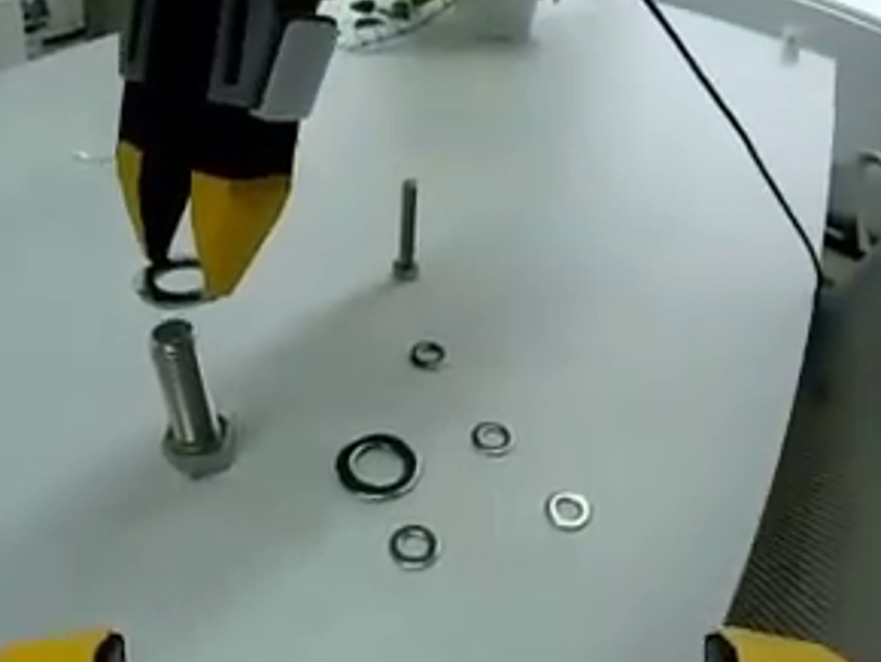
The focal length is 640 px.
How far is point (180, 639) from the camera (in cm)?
20.4
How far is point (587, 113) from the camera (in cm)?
67.2
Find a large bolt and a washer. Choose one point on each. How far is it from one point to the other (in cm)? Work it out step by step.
Large bolt: at (195, 432), depth ≈ 25.1 cm
Washer: at (356, 447), depth ≈ 27.7 cm
Gap across the image ≈ 6.5 cm
Depth gap = 27.7 − 25.1 = 2.6 cm
Total distance = √(gap across the image² + depth gap²) = √(6.5² + 2.6²) = 7.0 cm
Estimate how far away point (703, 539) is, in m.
0.246
